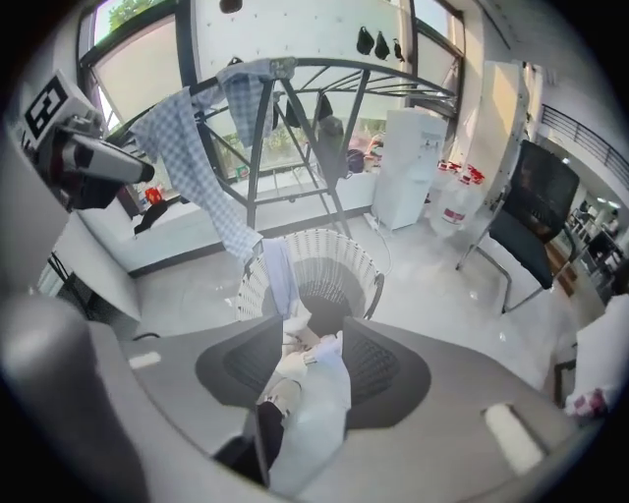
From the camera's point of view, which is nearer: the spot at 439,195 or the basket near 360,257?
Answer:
From the camera's viewpoint, the closer of the spot at 439,195 and the basket near 360,257 is the basket near 360,257.
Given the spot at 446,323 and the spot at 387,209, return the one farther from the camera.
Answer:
Of the two, the spot at 446,323 and the spot at 387,209, the farther is the spot at 387,209.
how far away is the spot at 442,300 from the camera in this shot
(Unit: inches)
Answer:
The image puts the spot at 442,300 at a depth of 27.5 inches.
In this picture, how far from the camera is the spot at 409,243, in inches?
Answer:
The distance between the camera and the spot at 409,243 comes out to 40.1 inches.
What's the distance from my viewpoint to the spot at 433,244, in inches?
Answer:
From the viewpoint of this photo, the spot at 433,244 is 38.9 inches away.
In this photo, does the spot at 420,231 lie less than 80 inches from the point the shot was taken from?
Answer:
Yes.
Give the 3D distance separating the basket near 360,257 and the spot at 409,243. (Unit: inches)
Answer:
The real-world distance between the basket near 360,257 and the spot at 409,243 is approximately 30.8 inches.
